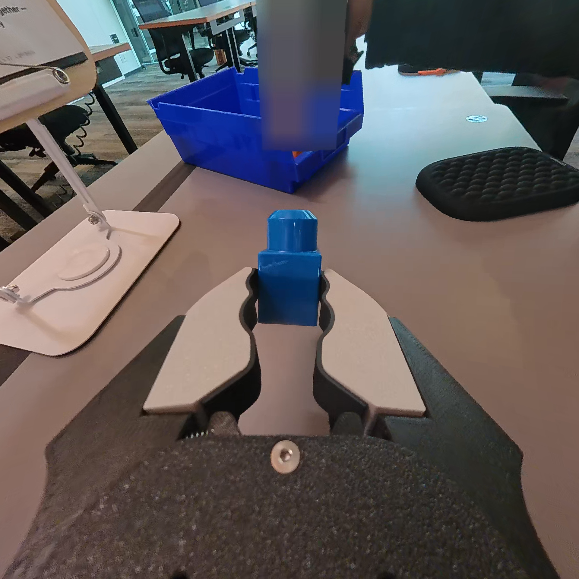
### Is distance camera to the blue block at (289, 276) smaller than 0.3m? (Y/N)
Y

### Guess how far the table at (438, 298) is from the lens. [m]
Looks like 0.234m.

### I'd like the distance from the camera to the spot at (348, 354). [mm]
The camera is 77mm from the spot at (348, 354).

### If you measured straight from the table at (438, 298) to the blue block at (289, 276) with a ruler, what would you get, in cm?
About 18.3cm.

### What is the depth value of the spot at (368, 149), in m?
The depth is 0.435m.

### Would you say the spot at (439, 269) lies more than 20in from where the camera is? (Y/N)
N

